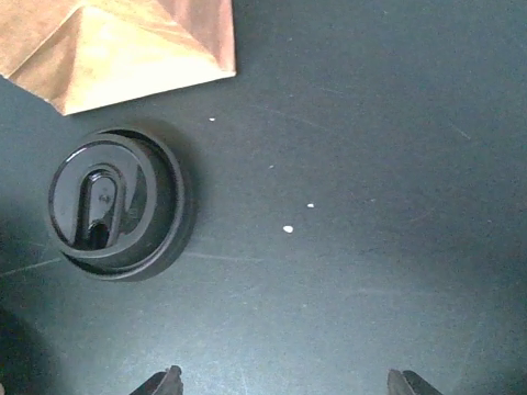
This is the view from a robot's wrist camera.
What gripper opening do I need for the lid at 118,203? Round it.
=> Around 8 centimetres, I'd say.
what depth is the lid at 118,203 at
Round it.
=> The lid at 118,203 sits about 23 centimetres away.
